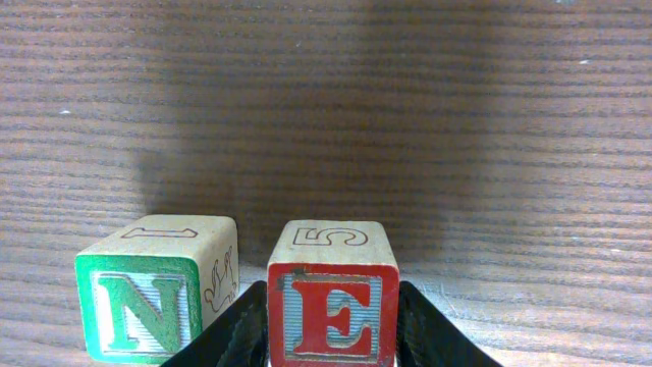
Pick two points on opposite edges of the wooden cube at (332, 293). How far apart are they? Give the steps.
True span ≈ 2.9 cm
Edges: (268, 293), (397, 293)
Span in the image = 397 - 268 = 129 px
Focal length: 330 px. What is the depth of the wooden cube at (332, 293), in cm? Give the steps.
Distance = focal length · true span / span in the image = 330 · 2.9 / 129 = 7.4 cm
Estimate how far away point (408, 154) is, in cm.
9.8
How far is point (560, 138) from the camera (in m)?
0.096
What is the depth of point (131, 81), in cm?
9.6
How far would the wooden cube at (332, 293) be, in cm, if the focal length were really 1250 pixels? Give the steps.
Distance = focal length · true span / span in the image = 1250 · 2.9 / 129 = 28.1 cm
